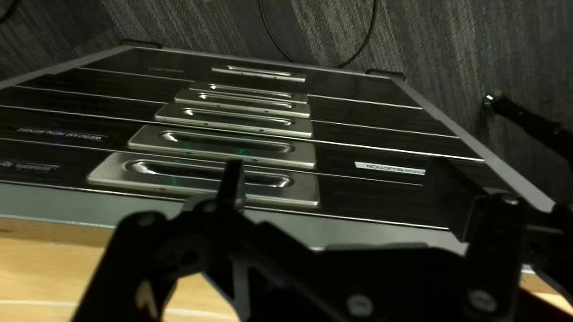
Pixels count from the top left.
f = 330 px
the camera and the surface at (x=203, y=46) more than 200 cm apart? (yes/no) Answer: no
